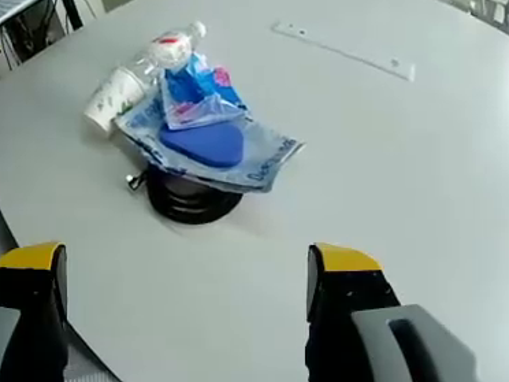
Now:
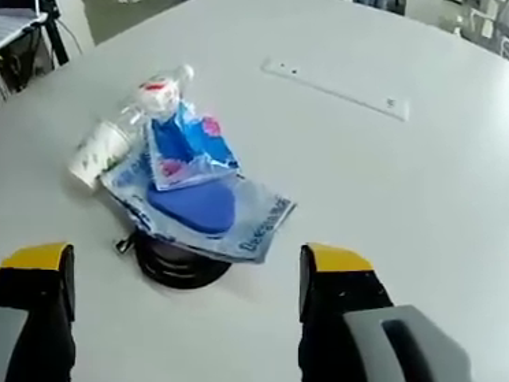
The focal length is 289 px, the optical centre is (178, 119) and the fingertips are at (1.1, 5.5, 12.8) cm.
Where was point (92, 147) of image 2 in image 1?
[107, 91]
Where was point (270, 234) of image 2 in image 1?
[276, 166]
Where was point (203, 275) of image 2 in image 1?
[213, 210]
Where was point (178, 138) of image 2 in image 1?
[190, 85]
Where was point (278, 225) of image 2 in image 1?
[285, 159]
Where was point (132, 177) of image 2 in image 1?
[145, 120]
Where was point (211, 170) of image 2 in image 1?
[221, 111]
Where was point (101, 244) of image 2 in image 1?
[115, 184]
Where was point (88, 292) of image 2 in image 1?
[100, 231]
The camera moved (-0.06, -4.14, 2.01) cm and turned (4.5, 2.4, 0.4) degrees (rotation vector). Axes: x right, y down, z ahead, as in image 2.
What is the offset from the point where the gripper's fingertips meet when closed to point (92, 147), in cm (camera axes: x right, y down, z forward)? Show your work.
Same point in image 1: (107, 91)
Lens distortion: small
Without the rotation = (107, 91) rotated by (-4.5, -2.4, -0.4) degrees = (94, 114)
Parallax in y = 114 − 147 = -33 px
Pixels from centre = 114 − 119 = -5 px
Depth = (focal length × move down − pixels from centre × move ahead) / parallax = (289 × (-4.14) − (-5) × 2.01) / (-33) = (-1196.46 − (-10.05)) / (-33) = -1186.41 / (-33) = 36.0 cm
Right of the camera ≈ -11.1 cm
Down from the camera ≈ 3.6 cm
From the fingertips = (right, down, depth) − fingertips = (-11.1, 3.6, 36.0) − (1.1, 5.5, 12.8) = (-12.2, -1.9, 23.2) cm
Between the fingers? no
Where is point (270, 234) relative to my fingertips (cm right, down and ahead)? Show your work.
Same point in image 1: (276, 166)
Lens distortion: too large to triangulate
Depth ≈ 23.9 cm
Right of the camera ≈ 8.4 cm
Down from the camera ≈ 10.5 cm
From the fingertips = (right, down, depth) − fingertips = (8.4, 10.5, 23.9) − (1.1, 5.5, 12.8) = (7.3, 5.0, 11.1) cm
Between the fingers? no
